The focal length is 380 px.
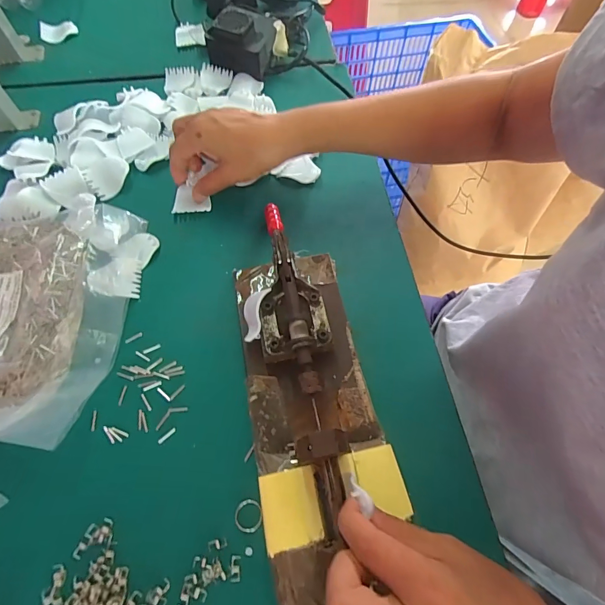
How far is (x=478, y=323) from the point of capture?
409 millimetres

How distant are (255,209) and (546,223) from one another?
3.761ft

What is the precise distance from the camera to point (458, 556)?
0.727 ft

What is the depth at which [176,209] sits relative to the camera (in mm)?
420

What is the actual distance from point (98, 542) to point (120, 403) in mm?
99

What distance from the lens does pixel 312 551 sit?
10.79 inches

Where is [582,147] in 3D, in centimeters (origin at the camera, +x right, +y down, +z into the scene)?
(20.3, -11.2, 26.4)

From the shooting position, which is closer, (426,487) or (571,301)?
(571,301)

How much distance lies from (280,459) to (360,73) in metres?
1.32

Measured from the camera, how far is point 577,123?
0.26 metres

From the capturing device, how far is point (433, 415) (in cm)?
32.5

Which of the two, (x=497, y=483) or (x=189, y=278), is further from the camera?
(x=189, y=278)

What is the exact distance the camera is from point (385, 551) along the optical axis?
8.20 inches

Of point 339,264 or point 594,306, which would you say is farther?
point 339,264

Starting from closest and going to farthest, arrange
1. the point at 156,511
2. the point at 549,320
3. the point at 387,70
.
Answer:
1. the point at 549,320
2. the point at 156,511
3. the point at 387,70

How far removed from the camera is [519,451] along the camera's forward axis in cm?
29.5

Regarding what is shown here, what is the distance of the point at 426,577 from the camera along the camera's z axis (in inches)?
7.62

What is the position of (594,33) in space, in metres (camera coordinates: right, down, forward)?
(0.202, -0.187, 0.250)

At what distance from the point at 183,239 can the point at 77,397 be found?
0.17m

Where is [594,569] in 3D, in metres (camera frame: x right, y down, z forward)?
(0.163, 0.149, 0.211)

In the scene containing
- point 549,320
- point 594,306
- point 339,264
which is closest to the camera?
point 594,306

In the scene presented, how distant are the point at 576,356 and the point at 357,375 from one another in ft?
0.54

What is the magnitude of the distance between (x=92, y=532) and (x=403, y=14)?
92.47 inches
